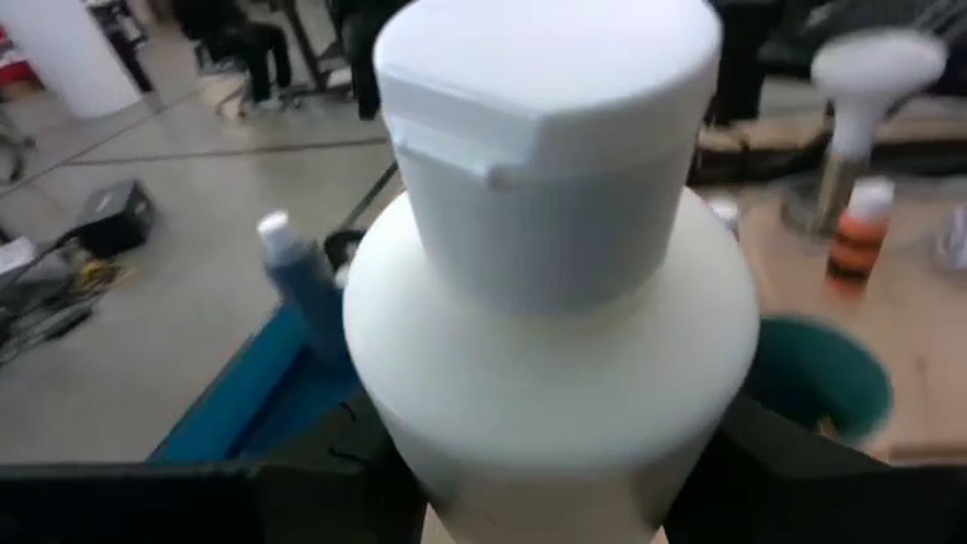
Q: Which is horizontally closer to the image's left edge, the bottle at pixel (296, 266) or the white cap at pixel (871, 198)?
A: The bottle
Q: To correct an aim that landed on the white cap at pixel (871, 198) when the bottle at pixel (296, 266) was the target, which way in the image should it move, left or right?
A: Left
